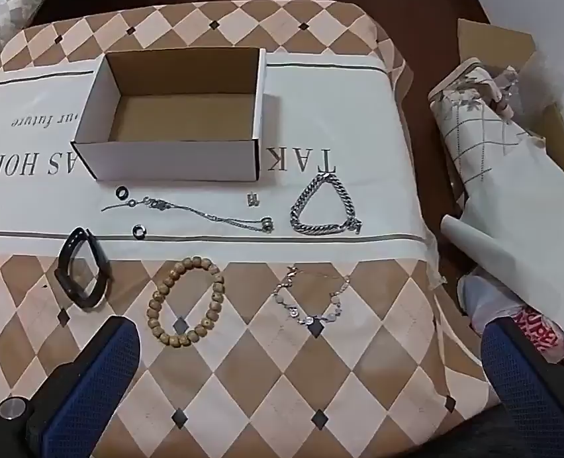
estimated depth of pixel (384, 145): 440 millimetres
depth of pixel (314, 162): 429 millimetres
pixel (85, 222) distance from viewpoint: 395 millimetres
